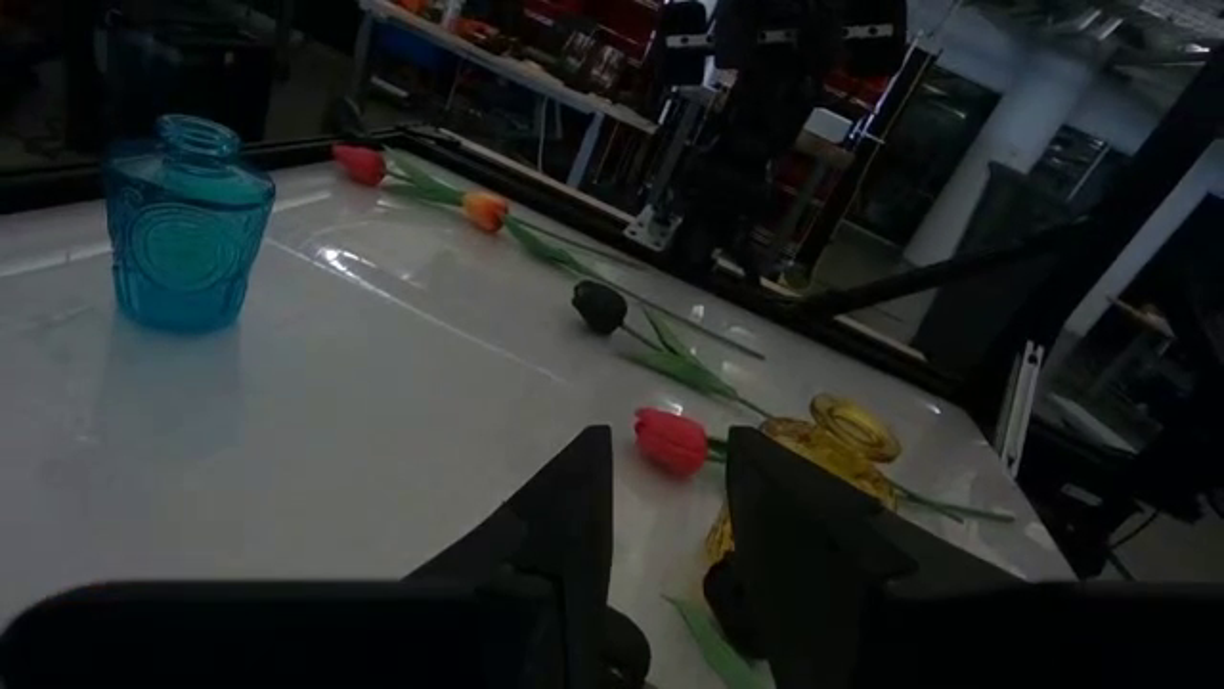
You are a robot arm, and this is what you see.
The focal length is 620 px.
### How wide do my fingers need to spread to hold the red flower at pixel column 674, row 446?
Just about 4.3 centimeters.

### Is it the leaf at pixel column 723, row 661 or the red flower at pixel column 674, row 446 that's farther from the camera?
The red flower is farther.

